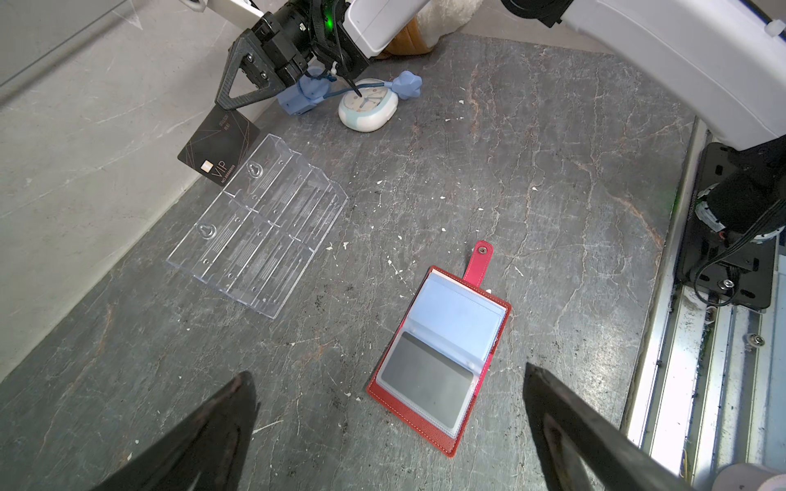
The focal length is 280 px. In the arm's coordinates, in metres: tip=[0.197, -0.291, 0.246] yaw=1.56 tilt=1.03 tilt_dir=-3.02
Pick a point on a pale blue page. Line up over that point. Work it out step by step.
Pale blue page: pixel (457, 312)
Where the gripper would land: (437, 404)
Error right in the picture ~ 0.031 m
Error up in the picture ~ 0.086 m
Picture right, in the arm's axes = (cos(yaw), sin(yaw)) = (cos(1.56), sin(1.56)) = (0.011, 1.000)
Picture up, in the arm's axes = (-sin(yaw), cos(yaw)) = (-1.000, 0.011)
Move = error right * picture right + error up * picture up = 0.031 * (0.011, 1.000) + 0.086 * (-1.000, 0.011) = (-0.086, 0.032) m
Target = tip + move = (0.197, -0.291) + (-0.086, 0.032) = (0.111, -0.259) m
Distance to move = sqrt((-0.086)**2 + 0.032**2) = 0.092 m
Lined up to begin with (within 0.02 m)? 0.092 >= 0.02, so no
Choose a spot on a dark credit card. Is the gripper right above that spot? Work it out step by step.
Dark credit card: pixel (425, 389)
Where the gripper would land: (437, 404)
Error right in the picture ~ -0.012 m
Error up in the picture ~ 0.013 m
Picture right, in the arm's axes = (cos(yaw), sin(yaw)) = (cos(1.56), sin(1.56)) = (0.011, 1.000)
Picture up, in the arm's axes = (-sin(yaw), cos(yaw)) = (-1.000, 0.011)
Move = error right * picture right + error up * picture up = -0.012 * (0.011, 1.000) + 0.013 * (-1.000, 0.011) = (-0.013, -0.012) m
Target = tip + move = (0.197, -0.291) + (-0.013, -0.012) = (0.184, -0.303) m
Distance to move = sqrt((-0.013)**2 + (-0.012)**2) = 0.018 m
Lined up (within 0.02 m)? 0.018 < 0.02, so yes
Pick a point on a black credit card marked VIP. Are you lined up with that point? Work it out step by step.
Black credit card marked VIP: pixel (219, 146)
Where the gripper would land: (437, 404)
Error right in the picture ~ -0.226 m
Error up in the picture ~ 0.250 m
Picture right, in the arm's axes = (cos(yaw), sin(yaw)) = (cos(1.56), sin(1.56)) = (0.011, 1.000)
Picture up, in the arm's axes = (-sin(yaw), cos(yaw)) = (-1.000, 0.011)
Move = error right * picture right + error up * picture up = -0.226 * (0.011, 1.000) + 0.250 * (-1.000, 0.011) = (-0.252, -0.223) m
Target = tip + move = (0.197, -0.291) + (-0.252, -0.223) = (-0.055, -0.514) m
Distance to move = sqrt((-0.252)**2 + (-0.223)**2) = 0.337 m
Lined up (within 0.02 m)? 0.337 >= 0.02, so no
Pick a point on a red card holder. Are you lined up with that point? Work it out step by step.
Red card holder: pixel (489, 298)
Where the gripper would land: (437, 404)
Error right in the picture ~ 0.070 m
Error up in the picture ~ 0.100 m
Picture right, in the arm's axes = (cos(yaw), sin(yaw)) = (cos(1.56), sin(1.56)) = (0.011, 1.000)
Picture up, in the arm's axes = (-sin(yaw), cos(yaw)) = (-1.000, 0.011)
Move = error right * picture right + error up * picture up = 0.070 * (0.011, 1.000) + 0.100 * (-1.000, 0.011) = (-0.099, 0.071) m
Target = tip + move = (0.197, -0.291) + (-0.099, 0.071) = (0.098, -0.220) m
Distance to move = sqrt((-0.099)**2 + 0.071**2) = 0.122 m
Lined up (within 0.02 m)? 0.122 >= 0.02, so no
